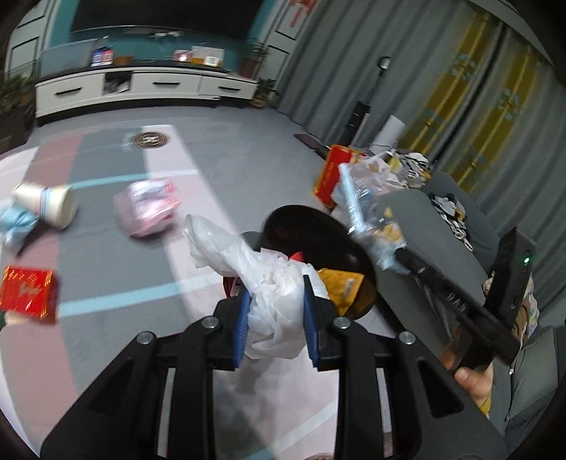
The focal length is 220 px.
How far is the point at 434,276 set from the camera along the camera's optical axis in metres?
0.15

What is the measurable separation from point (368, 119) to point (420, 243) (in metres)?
1.56

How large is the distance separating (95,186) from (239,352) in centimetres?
34.6

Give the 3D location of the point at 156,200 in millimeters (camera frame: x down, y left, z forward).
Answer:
(-31, 136, 223)

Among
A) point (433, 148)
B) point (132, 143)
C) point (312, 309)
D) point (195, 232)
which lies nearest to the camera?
point (312, 309)

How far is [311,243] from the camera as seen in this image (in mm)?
448

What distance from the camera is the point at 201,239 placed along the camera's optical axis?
0.12m

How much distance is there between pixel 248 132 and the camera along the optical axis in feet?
5.41

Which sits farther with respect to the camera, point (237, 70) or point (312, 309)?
point (237, 70)

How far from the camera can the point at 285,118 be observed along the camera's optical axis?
2.33 meters

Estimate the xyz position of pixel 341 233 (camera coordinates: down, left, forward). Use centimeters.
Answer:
(1.2, -13.3, 41.9)

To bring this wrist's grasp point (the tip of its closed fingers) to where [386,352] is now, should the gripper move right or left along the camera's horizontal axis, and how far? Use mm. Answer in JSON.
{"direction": "right", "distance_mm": 42}

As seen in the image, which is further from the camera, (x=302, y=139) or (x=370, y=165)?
(x=302, y=139)

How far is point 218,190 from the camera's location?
102.3cm

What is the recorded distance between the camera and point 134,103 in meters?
1.27

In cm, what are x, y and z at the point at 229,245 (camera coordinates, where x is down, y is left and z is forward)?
(1.0, 2.6, 12.4)

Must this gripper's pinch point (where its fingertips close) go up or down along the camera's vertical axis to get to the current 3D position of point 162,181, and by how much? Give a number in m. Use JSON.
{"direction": "up", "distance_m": 0.089}

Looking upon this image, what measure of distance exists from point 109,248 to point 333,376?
0.31 meters

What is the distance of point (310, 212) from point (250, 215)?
0.60 metres

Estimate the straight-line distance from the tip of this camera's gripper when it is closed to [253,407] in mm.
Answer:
147

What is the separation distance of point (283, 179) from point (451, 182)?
44.72 inches

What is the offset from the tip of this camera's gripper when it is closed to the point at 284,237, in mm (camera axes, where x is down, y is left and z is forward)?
(-14, -20, 292)

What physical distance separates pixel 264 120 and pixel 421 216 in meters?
1.75

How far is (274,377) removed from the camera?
19.1 cm

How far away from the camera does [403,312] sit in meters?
0.71

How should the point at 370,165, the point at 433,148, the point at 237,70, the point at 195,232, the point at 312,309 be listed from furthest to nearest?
the point at 237,70, the point at 433,148, the point at 370,165, the point at 195,232, the point at 312,309

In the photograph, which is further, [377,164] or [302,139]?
[302,139]
